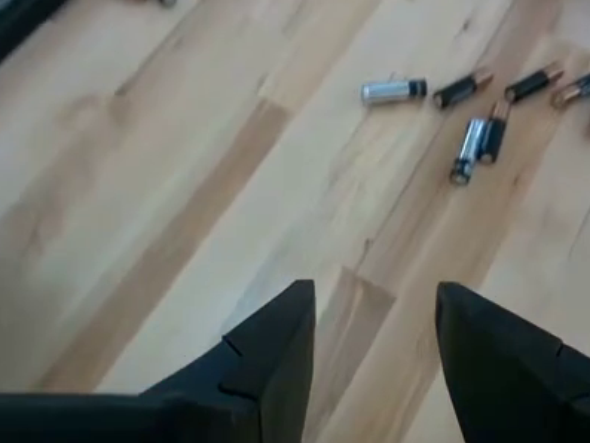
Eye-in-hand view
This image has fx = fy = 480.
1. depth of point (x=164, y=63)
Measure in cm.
39.5
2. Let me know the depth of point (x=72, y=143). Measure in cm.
37.2
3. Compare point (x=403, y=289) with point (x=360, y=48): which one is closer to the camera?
point (x=403, y=289)
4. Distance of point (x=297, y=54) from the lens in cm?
39.2
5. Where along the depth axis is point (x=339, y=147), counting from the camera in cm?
35.7
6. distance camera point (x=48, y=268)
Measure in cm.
33.6
